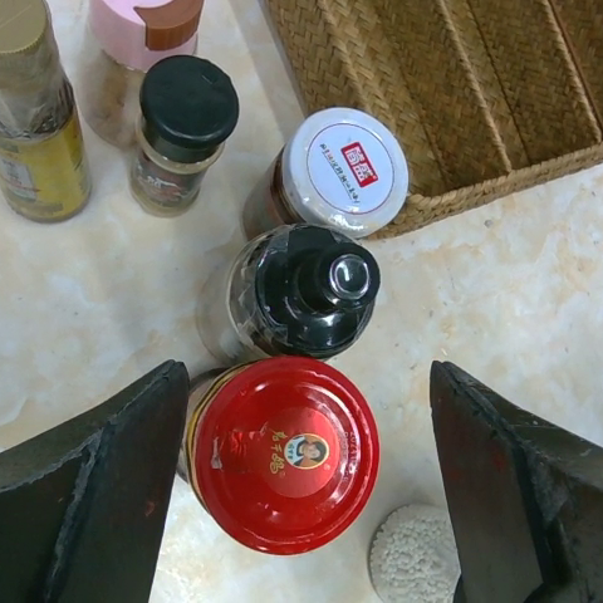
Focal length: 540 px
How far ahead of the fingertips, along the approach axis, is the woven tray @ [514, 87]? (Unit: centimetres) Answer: 30.4 centimetres
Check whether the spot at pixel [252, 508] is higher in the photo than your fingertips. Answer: No
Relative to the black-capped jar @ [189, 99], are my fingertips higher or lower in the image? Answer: Lower
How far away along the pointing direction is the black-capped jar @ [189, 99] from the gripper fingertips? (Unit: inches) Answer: 4.9 inches
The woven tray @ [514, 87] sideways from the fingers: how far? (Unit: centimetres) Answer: 15.6 centimetres right
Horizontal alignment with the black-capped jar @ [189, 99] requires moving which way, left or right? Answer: Left
